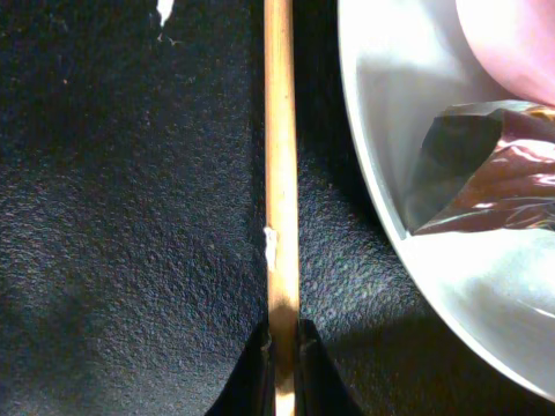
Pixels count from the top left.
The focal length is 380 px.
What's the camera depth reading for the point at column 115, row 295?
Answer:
3.8 in
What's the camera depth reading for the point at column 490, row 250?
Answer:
3.8 in
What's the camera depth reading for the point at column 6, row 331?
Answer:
3.7 in
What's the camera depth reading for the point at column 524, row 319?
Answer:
3.8 in
